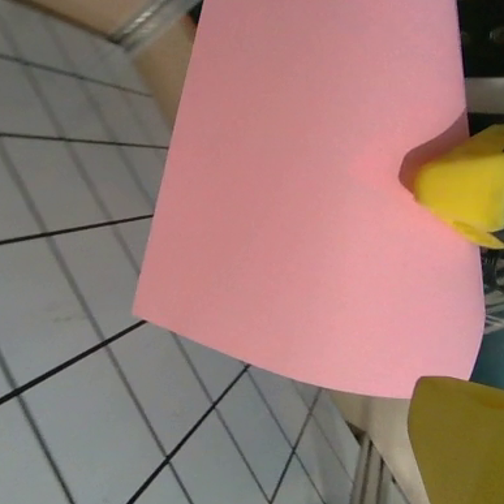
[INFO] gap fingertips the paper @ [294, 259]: 6 inches
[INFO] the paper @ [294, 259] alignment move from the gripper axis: right by 2 inches; down by 2 inches
